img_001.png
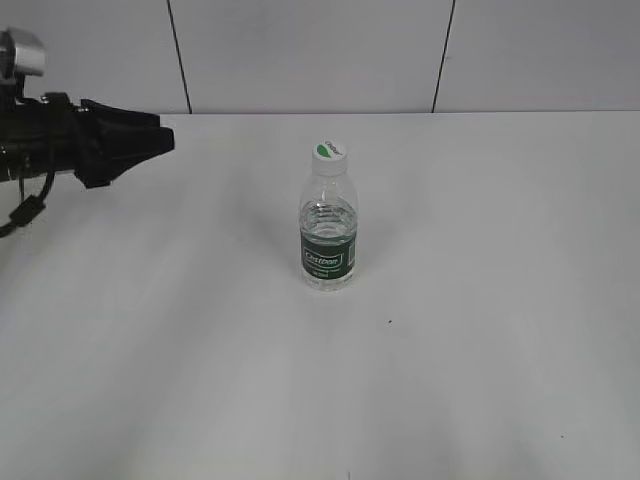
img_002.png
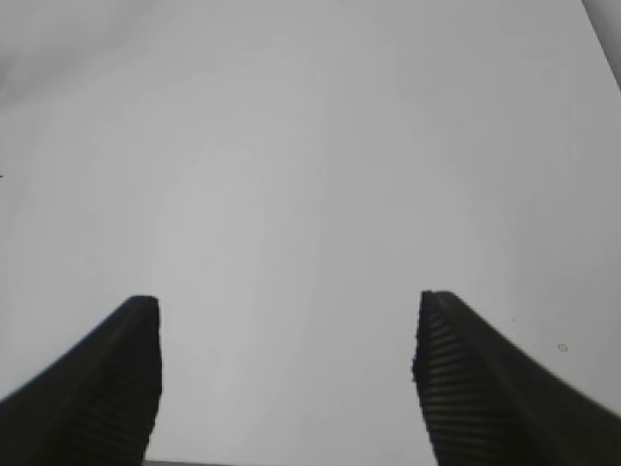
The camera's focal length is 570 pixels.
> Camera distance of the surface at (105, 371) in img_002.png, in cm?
About 8.9cm.
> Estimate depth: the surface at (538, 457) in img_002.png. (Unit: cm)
About 7.0cm.
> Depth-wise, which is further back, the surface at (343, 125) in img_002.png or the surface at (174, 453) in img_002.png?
The surface at (343, 125) in img_002.png.
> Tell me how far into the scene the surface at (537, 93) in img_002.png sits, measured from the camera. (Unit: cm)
About 53.6cm.
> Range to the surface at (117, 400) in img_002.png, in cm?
About 9.4cm.
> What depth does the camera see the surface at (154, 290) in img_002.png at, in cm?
About 38.6cm.
